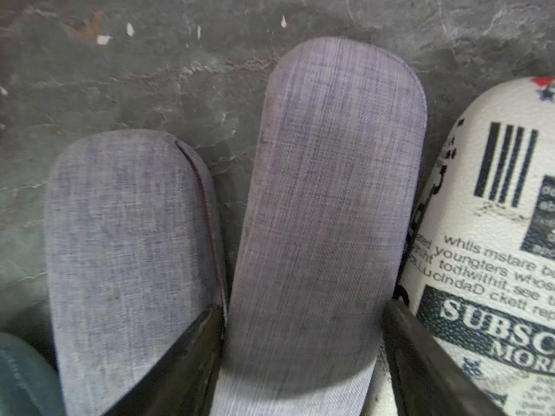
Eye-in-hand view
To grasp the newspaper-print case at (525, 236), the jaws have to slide right.
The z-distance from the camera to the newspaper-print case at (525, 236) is 8 centimeters.
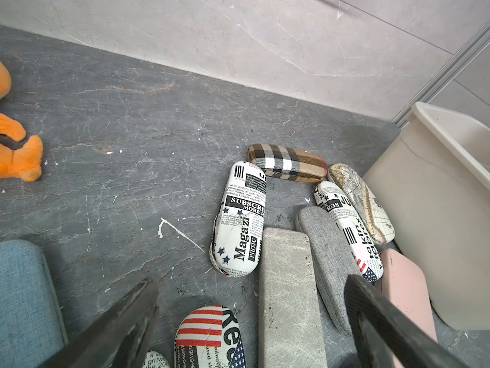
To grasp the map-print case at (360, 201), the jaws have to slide right.
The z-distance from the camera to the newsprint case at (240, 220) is 27 centimeters.
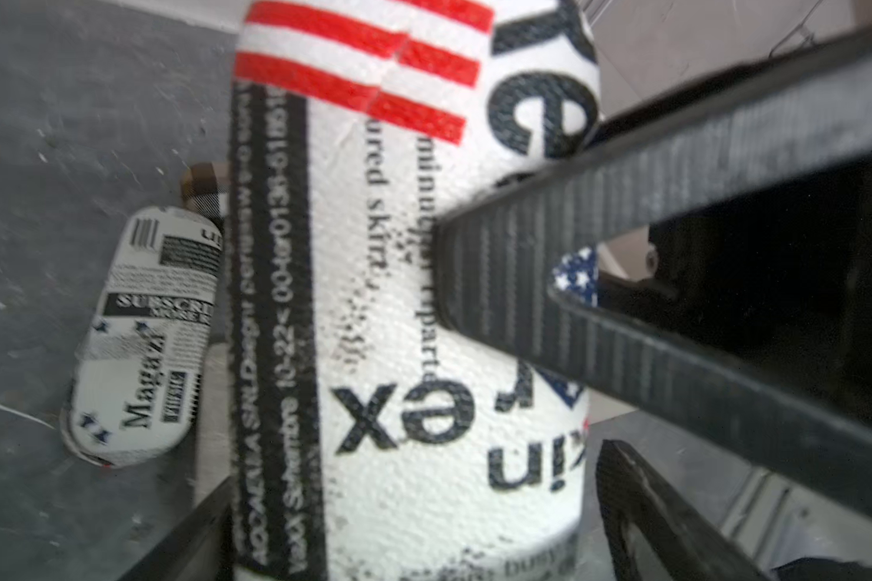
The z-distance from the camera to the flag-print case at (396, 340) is 6 centimeters.
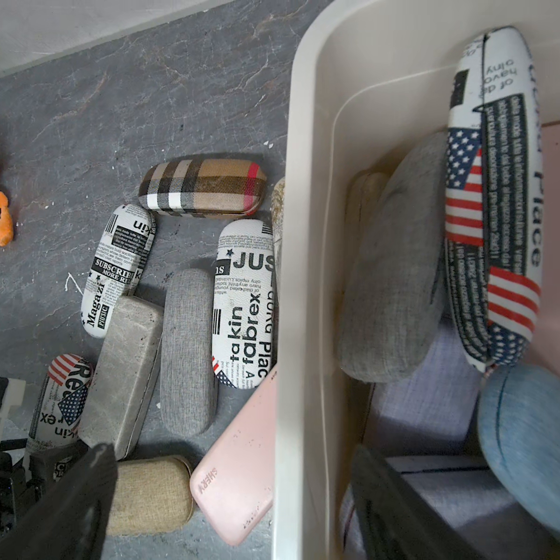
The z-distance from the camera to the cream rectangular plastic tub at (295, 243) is 15 centimeters.
